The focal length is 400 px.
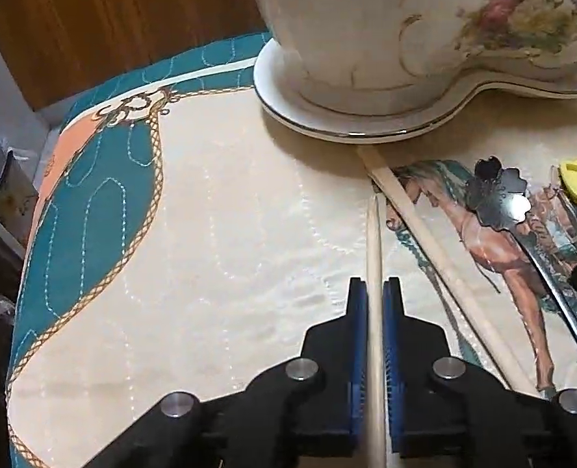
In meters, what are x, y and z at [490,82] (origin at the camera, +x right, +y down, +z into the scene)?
(0.086, -0.066, 0.149)

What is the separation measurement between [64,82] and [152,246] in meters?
1.111

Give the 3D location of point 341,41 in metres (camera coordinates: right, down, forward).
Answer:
(0.015, -0.061, 0.116)

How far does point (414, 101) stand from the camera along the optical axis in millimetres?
143

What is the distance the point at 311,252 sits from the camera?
14.4 centimetres

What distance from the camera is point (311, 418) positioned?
0.244 feet

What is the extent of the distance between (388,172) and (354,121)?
0.025 m

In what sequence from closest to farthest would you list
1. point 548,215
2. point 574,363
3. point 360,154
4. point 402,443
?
1. point 402,443
2. point 574,363
3. point 548,215
4. point 360,154

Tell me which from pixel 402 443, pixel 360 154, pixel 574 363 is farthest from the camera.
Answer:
pixel 360 154

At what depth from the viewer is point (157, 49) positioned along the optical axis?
971mm

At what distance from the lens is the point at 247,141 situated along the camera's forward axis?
17.7cm

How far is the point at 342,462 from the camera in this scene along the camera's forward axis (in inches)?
4.09

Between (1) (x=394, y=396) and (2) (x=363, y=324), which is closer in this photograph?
(1) (x=394, y=396)

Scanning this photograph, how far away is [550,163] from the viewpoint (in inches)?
5.74

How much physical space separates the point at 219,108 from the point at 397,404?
16.2cm

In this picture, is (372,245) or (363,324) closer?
(363,324)

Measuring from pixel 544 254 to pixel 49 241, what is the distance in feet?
0.687

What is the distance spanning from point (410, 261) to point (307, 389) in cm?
7.2

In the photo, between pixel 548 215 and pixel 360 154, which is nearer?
pixel 548 215

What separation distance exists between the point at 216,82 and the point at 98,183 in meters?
0.083

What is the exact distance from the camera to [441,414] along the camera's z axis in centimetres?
7.0

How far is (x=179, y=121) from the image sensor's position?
0.623 ft

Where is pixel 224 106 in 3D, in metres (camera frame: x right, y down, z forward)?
(-0.034, -0.063, 0.193)
